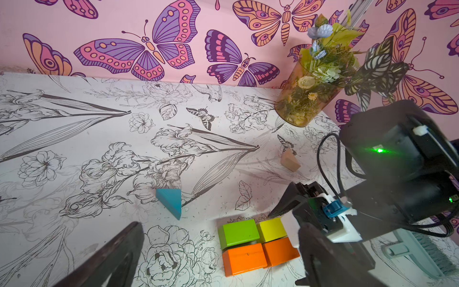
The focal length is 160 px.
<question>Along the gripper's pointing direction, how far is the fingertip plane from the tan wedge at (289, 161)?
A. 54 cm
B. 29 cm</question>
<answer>B</answer>
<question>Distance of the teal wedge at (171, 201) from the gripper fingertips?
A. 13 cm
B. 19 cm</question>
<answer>B</answer>
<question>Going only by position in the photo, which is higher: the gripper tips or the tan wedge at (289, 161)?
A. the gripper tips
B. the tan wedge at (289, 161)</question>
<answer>B</answer>
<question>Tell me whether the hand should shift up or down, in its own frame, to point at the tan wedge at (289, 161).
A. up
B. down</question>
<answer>B</answer>
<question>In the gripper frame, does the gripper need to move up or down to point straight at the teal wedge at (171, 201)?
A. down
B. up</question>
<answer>A</answer>
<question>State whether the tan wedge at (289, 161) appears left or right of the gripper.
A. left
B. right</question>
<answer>B</answer>
